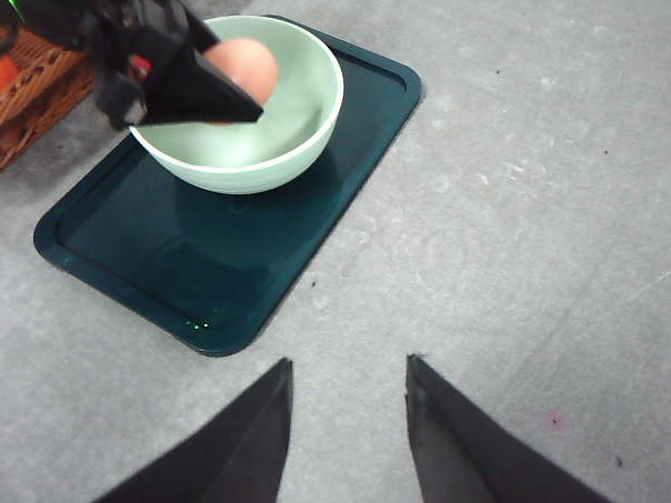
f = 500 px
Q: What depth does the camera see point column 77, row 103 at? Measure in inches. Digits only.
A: 15.1
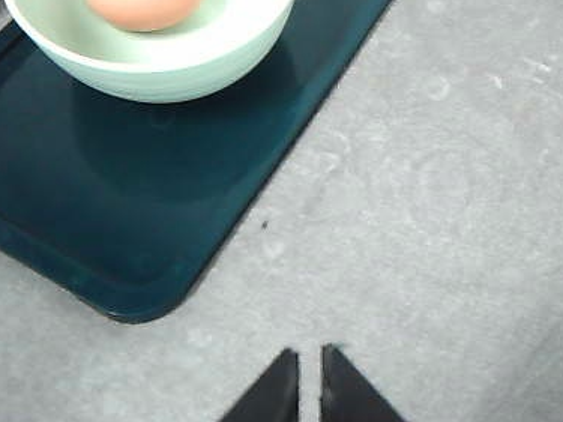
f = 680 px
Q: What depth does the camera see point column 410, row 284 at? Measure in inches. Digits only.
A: 11.8
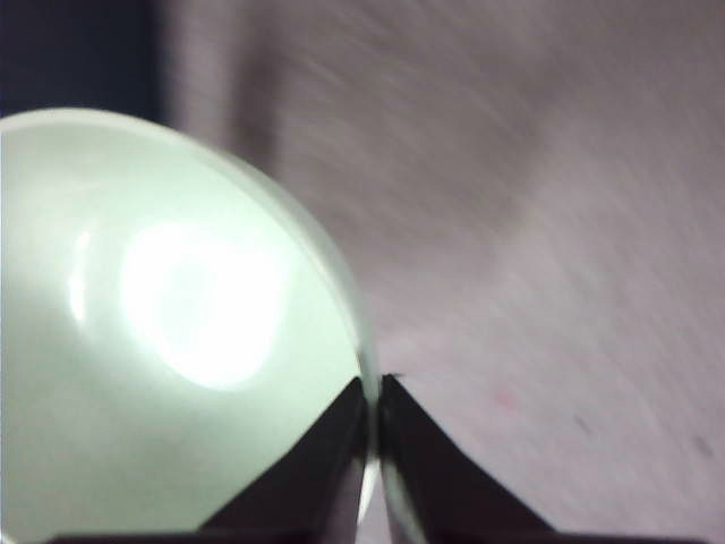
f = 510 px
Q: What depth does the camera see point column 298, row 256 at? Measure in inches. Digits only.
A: 5.7
